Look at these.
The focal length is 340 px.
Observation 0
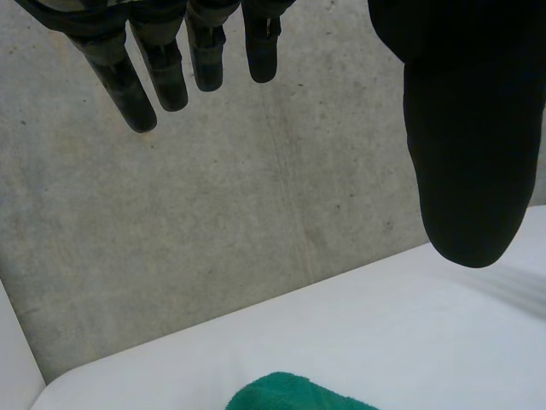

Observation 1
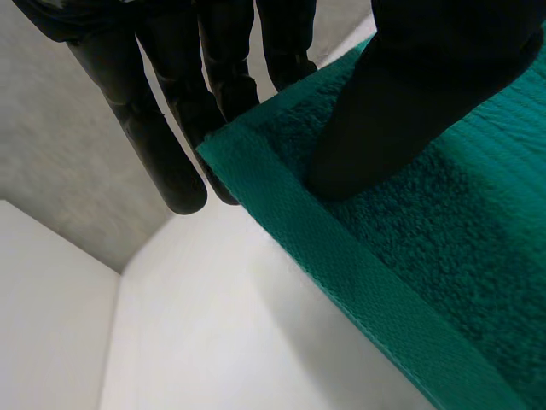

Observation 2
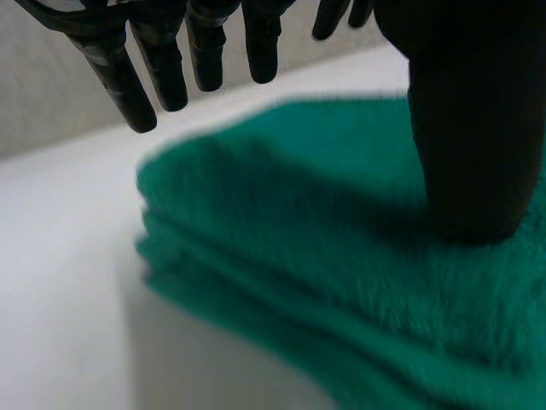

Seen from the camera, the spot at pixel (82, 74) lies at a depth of 0.538 metres.
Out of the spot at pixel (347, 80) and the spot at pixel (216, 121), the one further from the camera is the spot at pixel (347, 80).
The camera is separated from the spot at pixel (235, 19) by 0.628 metres.
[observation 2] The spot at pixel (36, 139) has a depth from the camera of 0.537 metres.
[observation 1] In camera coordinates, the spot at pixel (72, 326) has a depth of 0.462 metres.
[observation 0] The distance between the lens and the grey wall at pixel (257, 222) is 0.713 metres.
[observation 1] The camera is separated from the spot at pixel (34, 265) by 0.501 metres.
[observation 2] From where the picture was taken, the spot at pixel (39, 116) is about 0.530 metres away.
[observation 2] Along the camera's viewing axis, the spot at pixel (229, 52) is 0.643 metres out.
